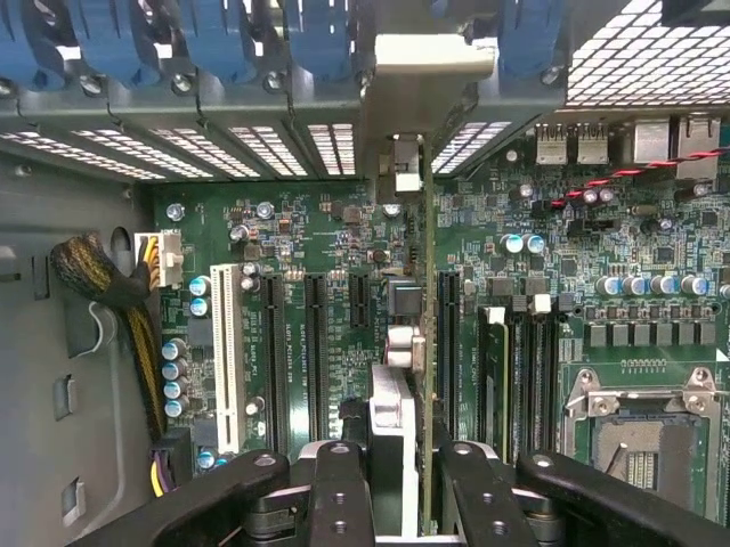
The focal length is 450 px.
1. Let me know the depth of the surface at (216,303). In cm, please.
20 centimeters
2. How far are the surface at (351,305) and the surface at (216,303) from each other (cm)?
6 centimeters
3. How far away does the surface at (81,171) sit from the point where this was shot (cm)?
16 centimeters
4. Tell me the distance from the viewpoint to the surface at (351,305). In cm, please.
21 centimeters
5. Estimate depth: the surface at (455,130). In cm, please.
12 centimeters
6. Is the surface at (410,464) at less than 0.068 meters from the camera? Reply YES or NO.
NO
